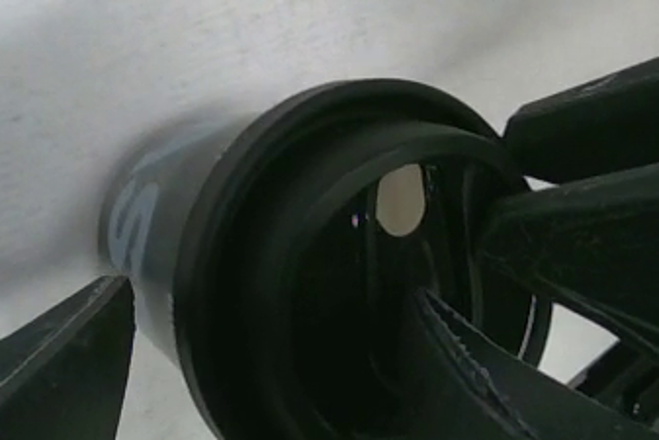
**Question:** Q: lateral offset of the takeout coffee @ (x=311, y=292) from the end effector's fingertips. A rough figure will do.
**Answer:** right: 1 cm

